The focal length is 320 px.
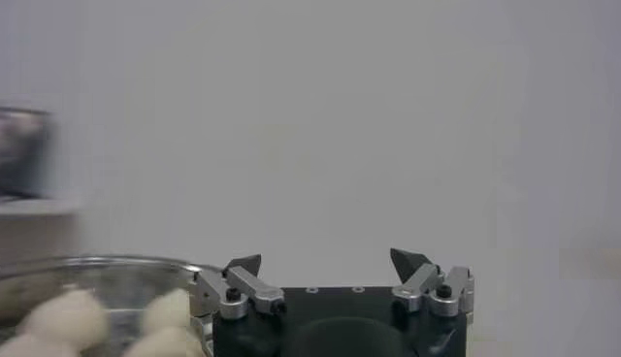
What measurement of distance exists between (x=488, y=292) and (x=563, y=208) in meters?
0.169

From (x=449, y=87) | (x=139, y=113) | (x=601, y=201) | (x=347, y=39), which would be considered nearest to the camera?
(x=601, y=201)

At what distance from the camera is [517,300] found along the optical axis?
48.5 centimetres

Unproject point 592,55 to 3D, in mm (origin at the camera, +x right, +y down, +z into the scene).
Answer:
(421, -194, 478)

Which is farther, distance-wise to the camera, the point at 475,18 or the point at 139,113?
the point at 139,113

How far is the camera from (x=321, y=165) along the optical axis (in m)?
0.667

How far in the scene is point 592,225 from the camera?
0.460m

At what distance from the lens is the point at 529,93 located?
19.90 inches

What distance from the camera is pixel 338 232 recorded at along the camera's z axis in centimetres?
62.5

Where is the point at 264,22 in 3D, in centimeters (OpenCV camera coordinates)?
(-11.9, -39.5, 77.8)

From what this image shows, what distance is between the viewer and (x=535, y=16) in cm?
52.4

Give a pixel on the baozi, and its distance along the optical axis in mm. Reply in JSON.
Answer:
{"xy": [61, 316], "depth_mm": 324}

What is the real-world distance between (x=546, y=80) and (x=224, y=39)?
70.5 centimetres

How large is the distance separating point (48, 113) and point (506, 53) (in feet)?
4.091

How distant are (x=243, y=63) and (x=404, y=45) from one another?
0.388m

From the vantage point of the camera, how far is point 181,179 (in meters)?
0.790

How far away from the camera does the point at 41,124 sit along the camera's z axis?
939 mm

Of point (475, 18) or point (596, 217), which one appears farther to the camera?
point (475, 18)
